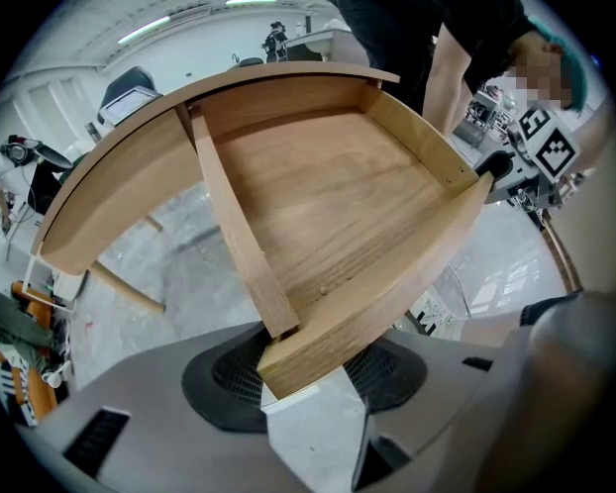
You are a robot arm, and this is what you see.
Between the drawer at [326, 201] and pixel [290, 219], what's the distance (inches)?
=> roughly 1.9 in
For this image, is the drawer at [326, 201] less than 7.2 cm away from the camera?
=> no
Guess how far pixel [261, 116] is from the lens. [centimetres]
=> roughly 19.9 cm
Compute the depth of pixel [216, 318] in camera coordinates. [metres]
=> roughly 0.380 m
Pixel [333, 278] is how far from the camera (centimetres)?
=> roughly 14.3 cm
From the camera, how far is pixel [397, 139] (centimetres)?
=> roughly 23.2 cm
